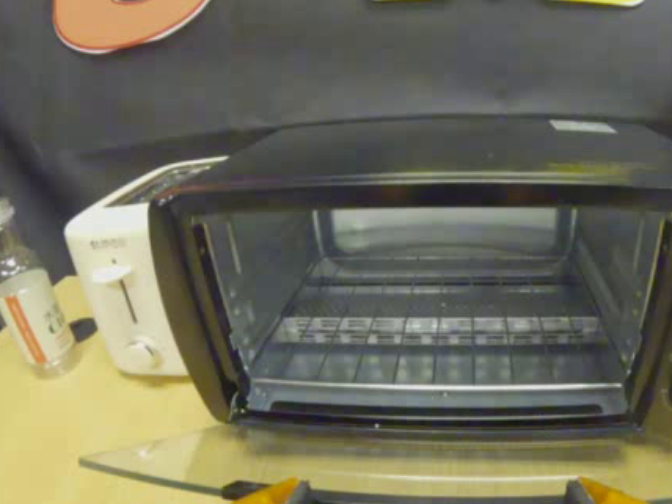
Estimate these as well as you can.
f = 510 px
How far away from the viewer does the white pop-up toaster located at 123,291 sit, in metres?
0.380 m or so.
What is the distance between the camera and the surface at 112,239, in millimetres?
It's 367 mm away.
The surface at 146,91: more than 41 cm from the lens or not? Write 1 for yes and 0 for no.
1
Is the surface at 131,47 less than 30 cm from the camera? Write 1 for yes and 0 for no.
0
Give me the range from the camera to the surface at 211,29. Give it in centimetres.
Roughly 59.0 cm from the viewpoint.
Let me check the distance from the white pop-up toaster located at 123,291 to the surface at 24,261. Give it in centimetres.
Around 15.1 cm.
